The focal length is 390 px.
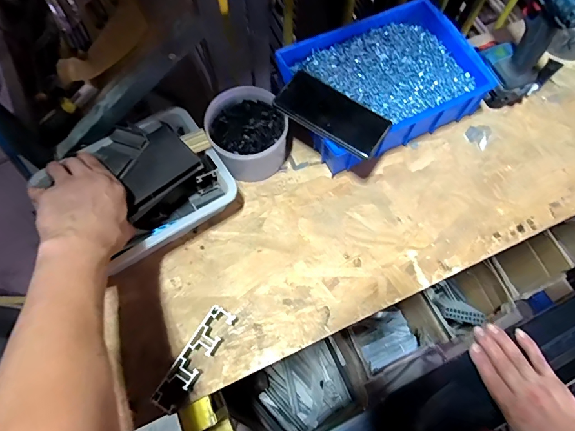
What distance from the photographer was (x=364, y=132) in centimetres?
53.2

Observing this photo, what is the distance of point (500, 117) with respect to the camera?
65.4 centimetres

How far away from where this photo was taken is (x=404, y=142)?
638 mm

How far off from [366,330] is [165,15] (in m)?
0.92

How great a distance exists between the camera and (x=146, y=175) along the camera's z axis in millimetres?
509

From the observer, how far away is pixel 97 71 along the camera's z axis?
1.685 feet

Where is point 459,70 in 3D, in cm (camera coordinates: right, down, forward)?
(28.2, -23.9, 62.0)

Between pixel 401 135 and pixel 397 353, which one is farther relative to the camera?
pixel 397 353

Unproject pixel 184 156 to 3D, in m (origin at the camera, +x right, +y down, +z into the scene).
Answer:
(-0.136, -0.079, 0.524)

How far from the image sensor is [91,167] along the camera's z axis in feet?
1.55

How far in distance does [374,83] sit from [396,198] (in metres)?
0.19

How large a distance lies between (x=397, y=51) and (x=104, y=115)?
1.520 feet

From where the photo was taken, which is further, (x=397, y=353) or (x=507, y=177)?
(x=397, y=353)

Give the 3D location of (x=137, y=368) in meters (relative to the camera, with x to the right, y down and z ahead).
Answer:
(-0.193, 0.199, 0.514)

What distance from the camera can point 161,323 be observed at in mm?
542

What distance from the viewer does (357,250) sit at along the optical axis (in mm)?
578

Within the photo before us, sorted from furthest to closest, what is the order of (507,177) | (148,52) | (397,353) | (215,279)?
1. (397,353)
2. (507,177)
3. (215,279)
4. (148,52)

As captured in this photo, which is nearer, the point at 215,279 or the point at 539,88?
the point at 215,279

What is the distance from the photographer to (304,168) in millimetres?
631

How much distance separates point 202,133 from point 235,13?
1.186 feet

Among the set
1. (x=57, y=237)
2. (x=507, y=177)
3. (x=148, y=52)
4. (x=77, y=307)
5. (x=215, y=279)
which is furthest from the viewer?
(x=507, y=177)

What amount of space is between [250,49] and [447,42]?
16.12 inches

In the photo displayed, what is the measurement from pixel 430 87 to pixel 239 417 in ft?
2.71
